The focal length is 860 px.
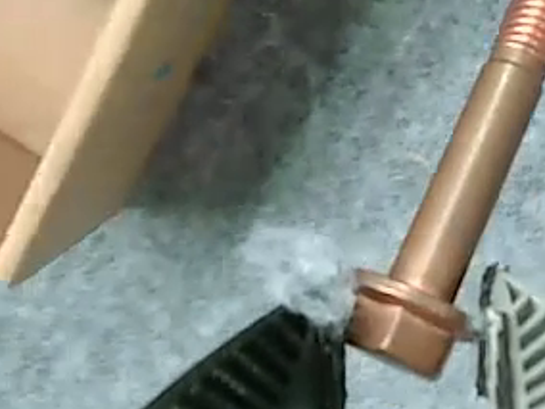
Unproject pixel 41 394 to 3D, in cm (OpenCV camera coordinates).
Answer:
(-6.0, 5.0, 24.4)

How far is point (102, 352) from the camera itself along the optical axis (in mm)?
234

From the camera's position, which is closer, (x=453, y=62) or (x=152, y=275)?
(x=453, y=62)

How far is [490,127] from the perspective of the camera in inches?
4.79

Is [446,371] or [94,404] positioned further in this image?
[94,404]

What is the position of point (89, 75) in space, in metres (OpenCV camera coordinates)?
(-0.031, -0.022, 0.153)

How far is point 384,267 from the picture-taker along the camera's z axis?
8.02 inches

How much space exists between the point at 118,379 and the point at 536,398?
0.155 m

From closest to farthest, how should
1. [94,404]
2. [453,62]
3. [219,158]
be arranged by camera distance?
[453,62], [219,158], [94,404]

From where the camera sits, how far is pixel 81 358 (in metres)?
0.236

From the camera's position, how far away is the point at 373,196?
19.9cm

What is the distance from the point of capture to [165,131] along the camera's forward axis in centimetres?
20.9

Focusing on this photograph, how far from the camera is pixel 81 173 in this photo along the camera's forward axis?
0.555ft

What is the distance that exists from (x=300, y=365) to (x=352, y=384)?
10.8 cm

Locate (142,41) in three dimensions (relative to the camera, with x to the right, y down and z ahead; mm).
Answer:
(-22, -28, 155)

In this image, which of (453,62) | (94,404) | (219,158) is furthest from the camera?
(94,404)

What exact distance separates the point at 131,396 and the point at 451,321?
13.7 cm

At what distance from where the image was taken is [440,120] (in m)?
0.189

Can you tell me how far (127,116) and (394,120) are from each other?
0.189 feet

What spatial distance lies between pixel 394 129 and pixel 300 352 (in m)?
0.089

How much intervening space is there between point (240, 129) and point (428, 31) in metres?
0.049

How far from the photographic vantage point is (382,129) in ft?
0.634
